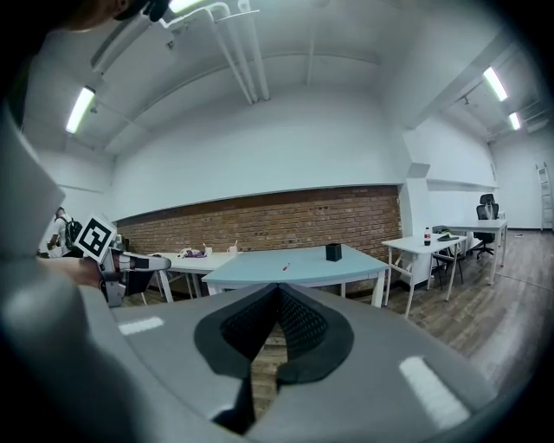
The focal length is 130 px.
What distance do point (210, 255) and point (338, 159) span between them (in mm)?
1789

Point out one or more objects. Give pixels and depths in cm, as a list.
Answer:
- marker (286, 267): 87.3 cm

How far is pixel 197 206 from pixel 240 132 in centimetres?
109.8

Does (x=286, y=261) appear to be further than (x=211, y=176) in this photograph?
No

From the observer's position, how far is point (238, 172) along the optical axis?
4.603ft

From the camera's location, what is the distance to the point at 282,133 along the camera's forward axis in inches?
53.26

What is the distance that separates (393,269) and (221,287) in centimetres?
195.4

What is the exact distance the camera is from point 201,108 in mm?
1457

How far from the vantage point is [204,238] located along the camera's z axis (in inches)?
61.94

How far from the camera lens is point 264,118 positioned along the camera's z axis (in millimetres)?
1372

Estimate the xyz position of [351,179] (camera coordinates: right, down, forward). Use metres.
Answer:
(0.786, -0.445, 1.282)

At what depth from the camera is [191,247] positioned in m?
1.593

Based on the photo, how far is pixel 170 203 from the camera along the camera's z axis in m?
1.510

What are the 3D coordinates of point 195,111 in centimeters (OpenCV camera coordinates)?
(-130.9, -170.3, 146.9)

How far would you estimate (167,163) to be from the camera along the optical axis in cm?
151.5

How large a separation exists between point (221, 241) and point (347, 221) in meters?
1.541

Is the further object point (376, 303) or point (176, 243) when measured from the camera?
point (176, 243)
